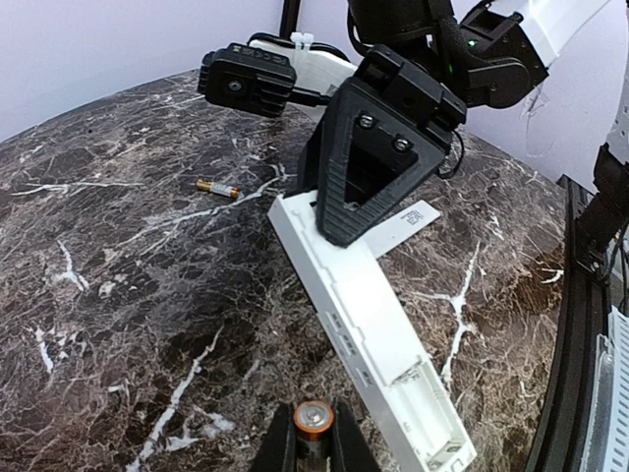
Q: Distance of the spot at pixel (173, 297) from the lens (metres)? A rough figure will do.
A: Close to 0.24 m.
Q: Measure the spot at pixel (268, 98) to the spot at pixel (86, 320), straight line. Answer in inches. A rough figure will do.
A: I'd say 8 in.
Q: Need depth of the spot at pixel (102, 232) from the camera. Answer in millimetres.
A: Approximately 267 mm.
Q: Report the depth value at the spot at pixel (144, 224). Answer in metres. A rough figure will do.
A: Maybe 0.28 m.
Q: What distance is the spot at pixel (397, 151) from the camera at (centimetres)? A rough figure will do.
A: I'd estimate 16 cm.
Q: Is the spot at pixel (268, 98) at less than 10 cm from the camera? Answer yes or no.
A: no
